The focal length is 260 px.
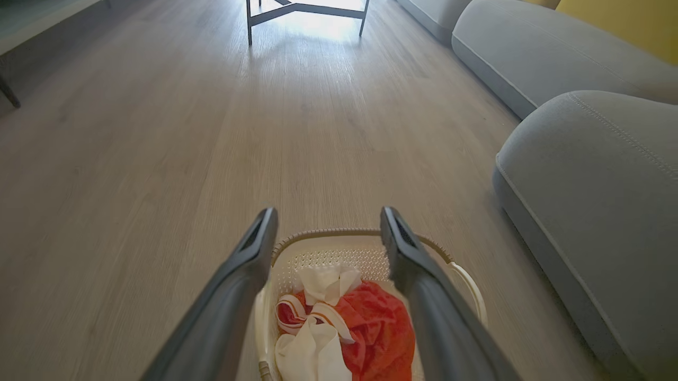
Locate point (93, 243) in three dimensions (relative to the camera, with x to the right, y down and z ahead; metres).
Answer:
(-0.486, 0.123, 0.501)

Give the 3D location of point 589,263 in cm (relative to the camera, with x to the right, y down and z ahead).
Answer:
(45.6, 14.7, 44.7)

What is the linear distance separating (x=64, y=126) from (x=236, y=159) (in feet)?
1.645

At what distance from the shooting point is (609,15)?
1.159 meters

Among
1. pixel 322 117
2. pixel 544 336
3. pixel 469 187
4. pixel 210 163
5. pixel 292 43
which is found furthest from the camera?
pixel 292 43

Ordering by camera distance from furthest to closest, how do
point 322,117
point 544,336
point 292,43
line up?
point 292,43
point 322,117
point 544,336

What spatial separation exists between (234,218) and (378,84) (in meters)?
0.869

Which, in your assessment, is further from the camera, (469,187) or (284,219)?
(469,187)

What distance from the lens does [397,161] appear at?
0.801 m

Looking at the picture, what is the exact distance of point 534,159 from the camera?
22.21 inches

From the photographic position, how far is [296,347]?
0.365 meters

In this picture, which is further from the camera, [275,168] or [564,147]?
[275,168]

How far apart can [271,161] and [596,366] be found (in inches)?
33.36

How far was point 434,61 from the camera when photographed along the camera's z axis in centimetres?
144.5

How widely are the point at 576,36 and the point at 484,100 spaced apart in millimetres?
380

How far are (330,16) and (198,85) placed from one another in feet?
3.785

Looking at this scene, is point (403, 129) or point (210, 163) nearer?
point (210, 163)

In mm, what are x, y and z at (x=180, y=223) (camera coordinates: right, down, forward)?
(-338, 90, 559)

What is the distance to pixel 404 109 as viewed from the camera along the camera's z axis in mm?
1030

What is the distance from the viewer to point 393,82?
3.851 feet

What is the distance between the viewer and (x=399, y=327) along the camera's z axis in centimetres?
42.4

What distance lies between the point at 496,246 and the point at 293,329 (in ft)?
1.714

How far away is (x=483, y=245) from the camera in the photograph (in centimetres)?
63.2
